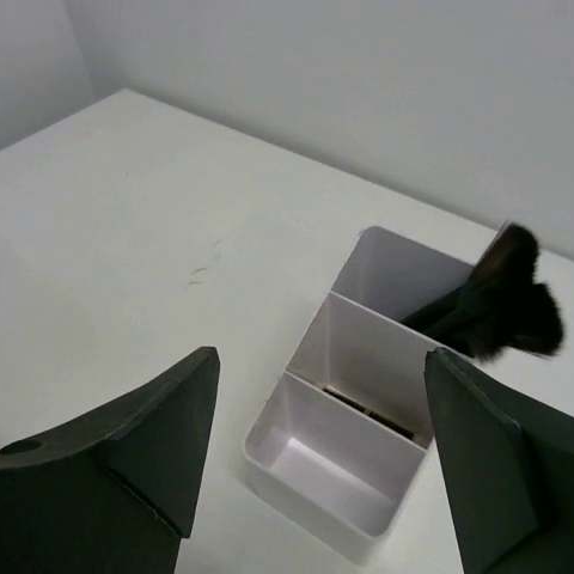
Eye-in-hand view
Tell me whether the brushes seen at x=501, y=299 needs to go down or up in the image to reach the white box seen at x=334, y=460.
Down.
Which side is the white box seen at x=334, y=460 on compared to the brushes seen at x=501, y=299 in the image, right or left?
Left.
